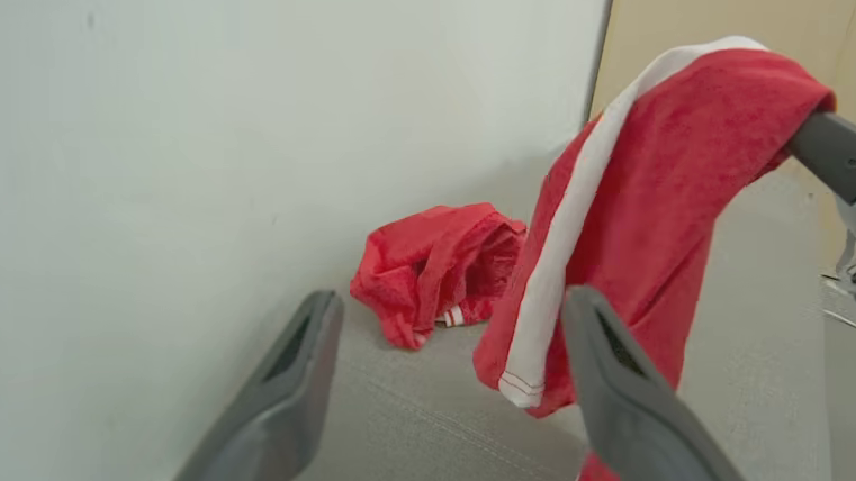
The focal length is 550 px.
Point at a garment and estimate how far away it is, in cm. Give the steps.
Location: (436, 264)
Edge pixels: (417, 213), (465, 324)
Apparent size = √((465 − 417)² + (324 − 213)²) = 121 px
Actual size ≈ 12.1 cm
Distance = focal length × actual size / apparent size = 550 × 12.1 / 121 = 55.0 cm
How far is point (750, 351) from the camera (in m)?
0.553
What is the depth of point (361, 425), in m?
0.502
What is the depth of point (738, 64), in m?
0.216
